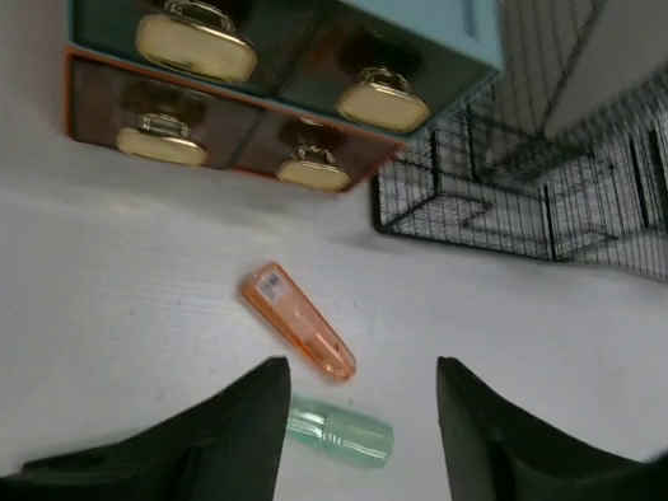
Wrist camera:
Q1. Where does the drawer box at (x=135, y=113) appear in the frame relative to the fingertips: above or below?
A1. above

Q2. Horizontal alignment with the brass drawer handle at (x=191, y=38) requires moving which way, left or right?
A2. left

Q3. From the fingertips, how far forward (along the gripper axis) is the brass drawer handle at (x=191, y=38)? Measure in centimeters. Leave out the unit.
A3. 10.5

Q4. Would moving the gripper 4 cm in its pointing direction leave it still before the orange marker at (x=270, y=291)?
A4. yep

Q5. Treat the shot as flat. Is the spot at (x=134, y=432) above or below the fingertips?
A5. below

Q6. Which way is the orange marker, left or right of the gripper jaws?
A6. left

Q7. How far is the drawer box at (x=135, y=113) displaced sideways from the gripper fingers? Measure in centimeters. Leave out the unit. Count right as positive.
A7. -10.7

